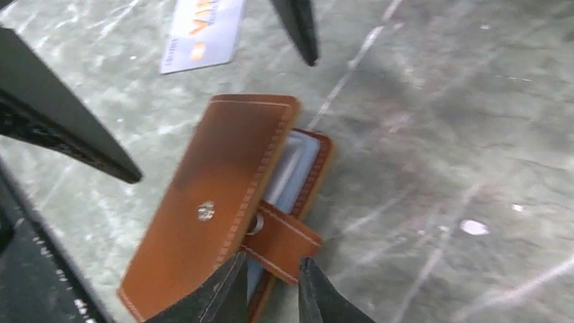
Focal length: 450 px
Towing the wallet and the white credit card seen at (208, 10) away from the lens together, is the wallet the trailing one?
Yes.
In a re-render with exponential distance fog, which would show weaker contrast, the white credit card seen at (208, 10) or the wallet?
The white credit card.
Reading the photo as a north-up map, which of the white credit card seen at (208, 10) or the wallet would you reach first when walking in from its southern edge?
The wallet.
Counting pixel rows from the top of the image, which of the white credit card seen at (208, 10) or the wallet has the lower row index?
The white credit card.
